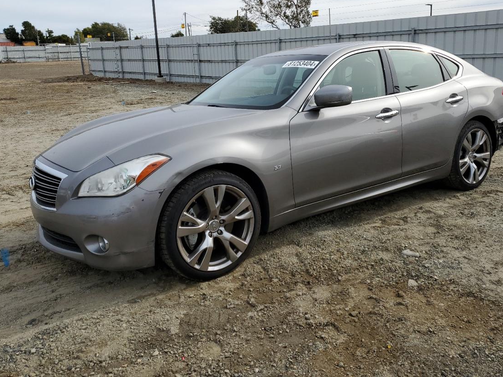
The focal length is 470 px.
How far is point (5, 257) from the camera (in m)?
3.803
